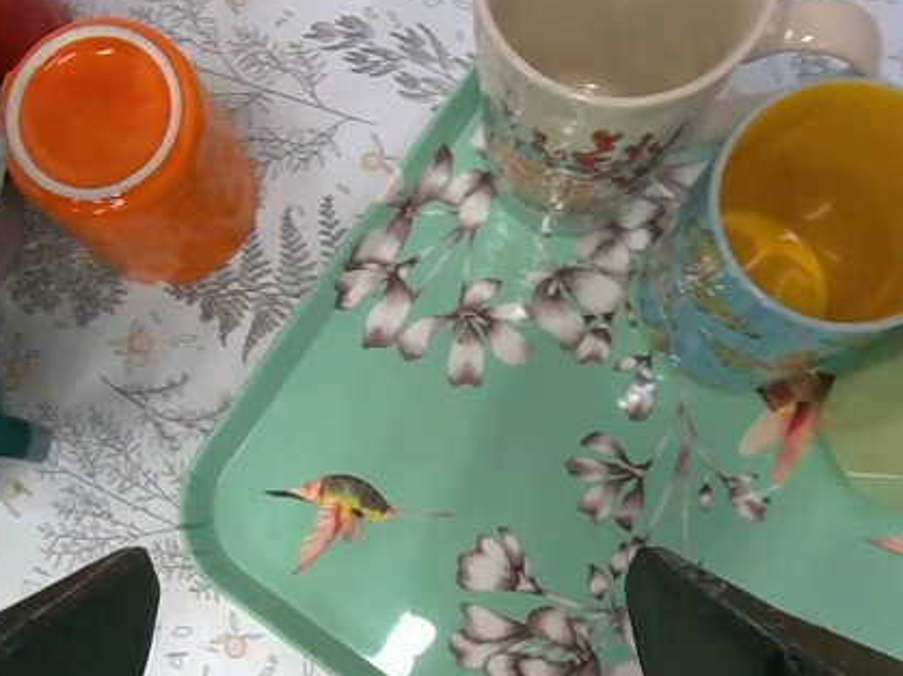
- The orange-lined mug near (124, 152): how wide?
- 7.6 cm.
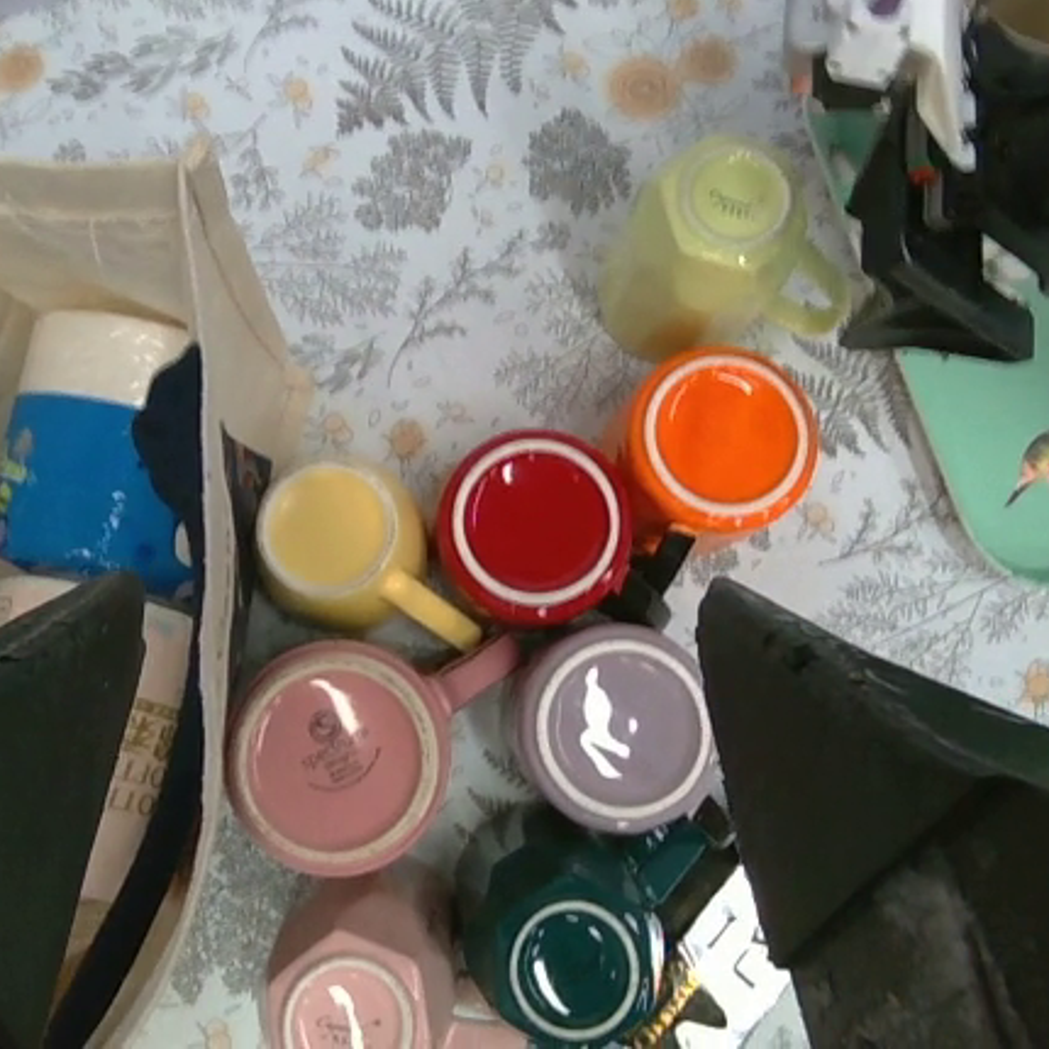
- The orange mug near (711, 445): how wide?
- 8.5 cm.
